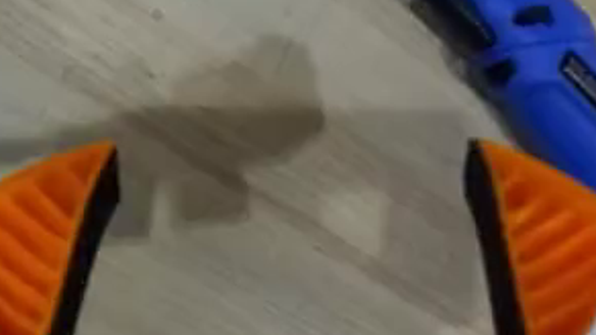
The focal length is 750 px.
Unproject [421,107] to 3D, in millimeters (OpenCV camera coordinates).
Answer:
(53, -26, 325)

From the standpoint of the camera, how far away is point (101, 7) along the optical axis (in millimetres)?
293

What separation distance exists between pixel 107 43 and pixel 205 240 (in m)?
0.089

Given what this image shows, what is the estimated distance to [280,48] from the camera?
31.0 centimetres

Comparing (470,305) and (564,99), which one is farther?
(470,305)

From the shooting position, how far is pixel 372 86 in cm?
31.9

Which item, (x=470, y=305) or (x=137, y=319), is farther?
(x=470, y=305)

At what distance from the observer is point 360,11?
316 millimetres

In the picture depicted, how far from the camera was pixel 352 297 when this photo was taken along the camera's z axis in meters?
0.323

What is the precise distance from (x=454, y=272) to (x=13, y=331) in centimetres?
21.3

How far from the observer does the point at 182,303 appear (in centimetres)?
30.8

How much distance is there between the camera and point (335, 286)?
321mm

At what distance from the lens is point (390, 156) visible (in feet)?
1.060

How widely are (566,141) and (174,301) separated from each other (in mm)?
169

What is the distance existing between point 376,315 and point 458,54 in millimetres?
119

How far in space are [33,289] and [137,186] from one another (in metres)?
0.132

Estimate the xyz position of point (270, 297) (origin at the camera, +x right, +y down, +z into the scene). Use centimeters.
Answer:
(-1.2, 5.4, 31.6)

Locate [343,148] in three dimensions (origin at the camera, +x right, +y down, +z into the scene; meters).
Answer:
(0.019, -0.009, 0.318)

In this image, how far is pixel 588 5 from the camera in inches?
13.33

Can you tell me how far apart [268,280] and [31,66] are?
0.425ft
